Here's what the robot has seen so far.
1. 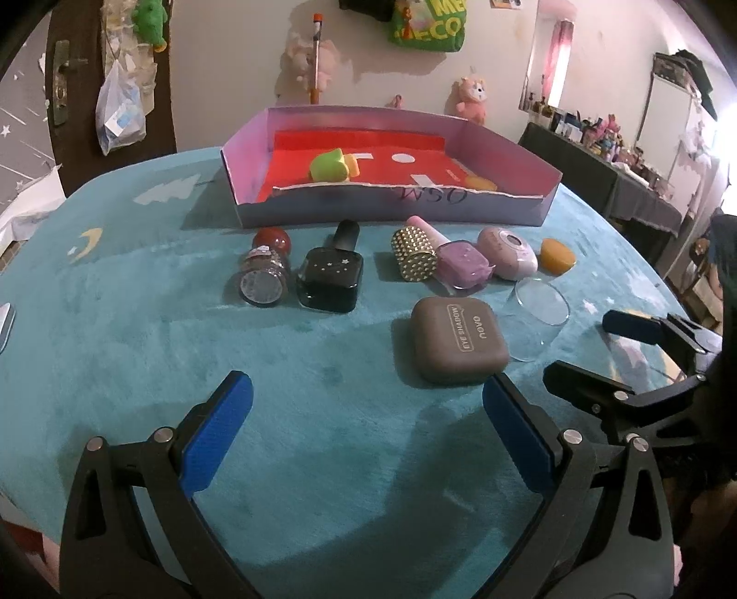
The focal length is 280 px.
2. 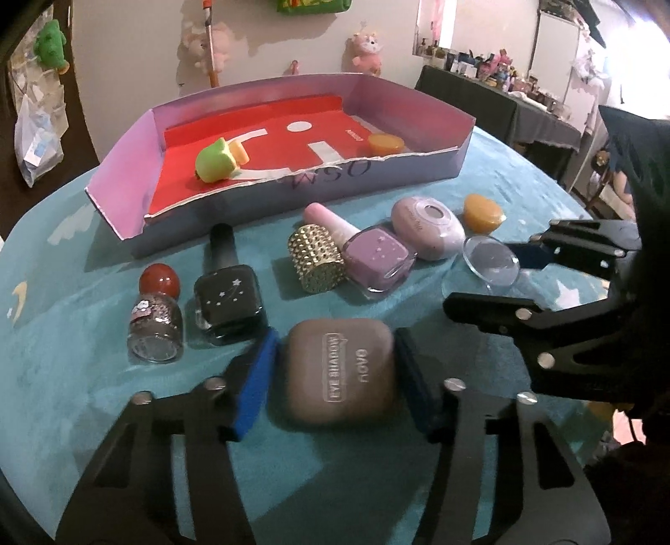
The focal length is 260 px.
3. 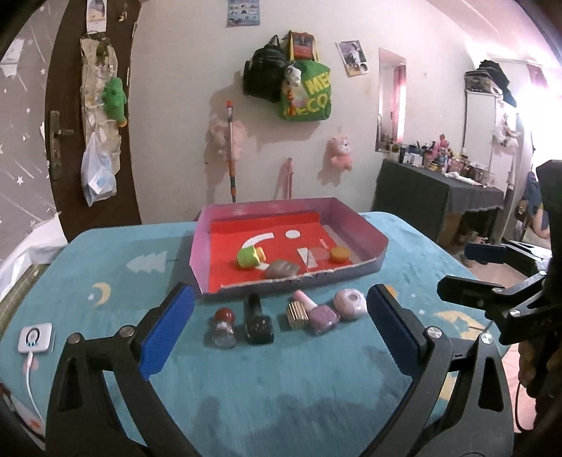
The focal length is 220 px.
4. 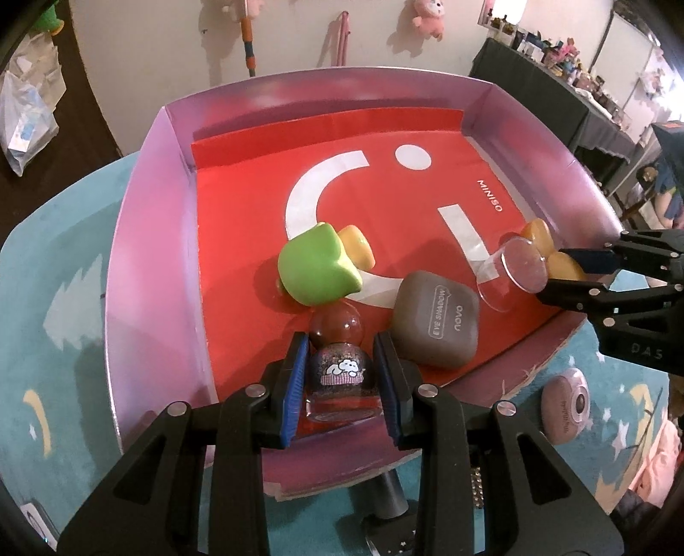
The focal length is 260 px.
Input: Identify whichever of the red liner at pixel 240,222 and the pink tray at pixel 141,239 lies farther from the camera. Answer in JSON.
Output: {"estimate": "red liner"}
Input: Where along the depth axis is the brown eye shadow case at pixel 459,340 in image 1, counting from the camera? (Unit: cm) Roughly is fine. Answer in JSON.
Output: {"estimate_cm": 13}
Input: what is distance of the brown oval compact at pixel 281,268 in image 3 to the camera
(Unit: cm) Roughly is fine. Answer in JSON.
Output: {"estimate_cm": 34}
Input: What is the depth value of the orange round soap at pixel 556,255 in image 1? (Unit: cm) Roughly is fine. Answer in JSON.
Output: {"estimate_cm": 20}
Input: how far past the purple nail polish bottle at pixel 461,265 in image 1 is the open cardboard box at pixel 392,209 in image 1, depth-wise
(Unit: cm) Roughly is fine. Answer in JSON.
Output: {"estimate_cm": 5}
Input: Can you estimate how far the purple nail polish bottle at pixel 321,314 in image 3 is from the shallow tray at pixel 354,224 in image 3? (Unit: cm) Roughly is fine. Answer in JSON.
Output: {"estimate_cm": 24}
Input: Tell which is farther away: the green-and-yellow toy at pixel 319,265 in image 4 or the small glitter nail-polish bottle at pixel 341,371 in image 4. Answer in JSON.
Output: {"estimate": "green-and-yellow toy"}
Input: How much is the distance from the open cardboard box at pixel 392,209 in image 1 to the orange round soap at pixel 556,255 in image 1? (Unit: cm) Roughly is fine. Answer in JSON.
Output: {"estimate_cm": 15}
